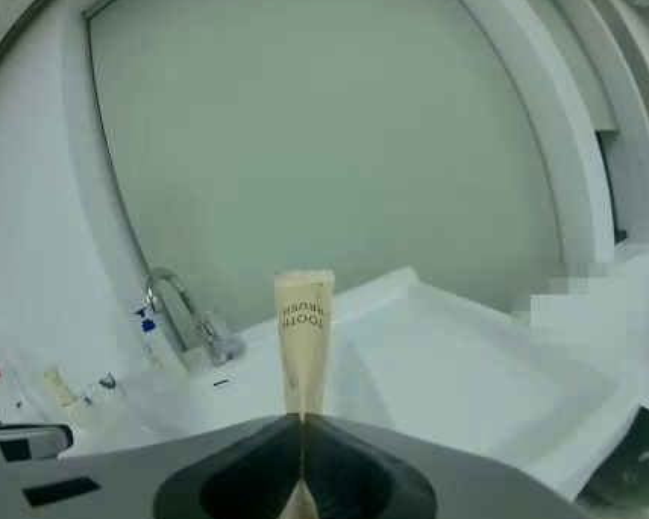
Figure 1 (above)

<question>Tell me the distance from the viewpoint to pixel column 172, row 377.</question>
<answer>419 mm</answer>
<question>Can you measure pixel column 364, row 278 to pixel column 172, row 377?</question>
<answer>582 mm</answer>
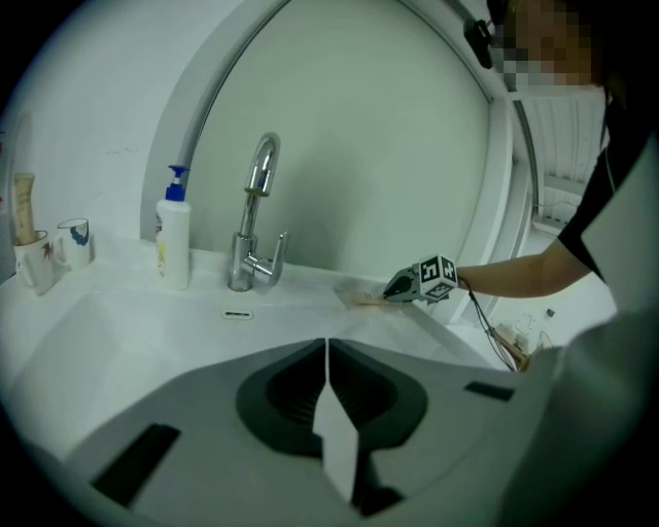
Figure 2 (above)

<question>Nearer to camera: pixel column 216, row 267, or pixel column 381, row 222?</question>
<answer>pixel column 216, row 267</answer>
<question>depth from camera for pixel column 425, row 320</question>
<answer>405 mm</answer>
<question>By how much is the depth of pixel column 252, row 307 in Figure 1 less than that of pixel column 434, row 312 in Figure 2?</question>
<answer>394 mm</answer>
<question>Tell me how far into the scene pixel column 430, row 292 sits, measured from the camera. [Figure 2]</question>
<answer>314 mm</answer>
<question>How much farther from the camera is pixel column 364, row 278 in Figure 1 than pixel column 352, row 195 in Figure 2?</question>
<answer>180 mm</answer>
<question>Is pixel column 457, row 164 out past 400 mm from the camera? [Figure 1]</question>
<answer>yes</answer>
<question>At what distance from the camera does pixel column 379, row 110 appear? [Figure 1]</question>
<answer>648 mm</answer>
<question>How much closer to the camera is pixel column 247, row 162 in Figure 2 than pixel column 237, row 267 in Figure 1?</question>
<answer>300 mm</answer>
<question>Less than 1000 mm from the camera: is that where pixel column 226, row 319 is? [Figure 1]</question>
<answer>yes</answer>
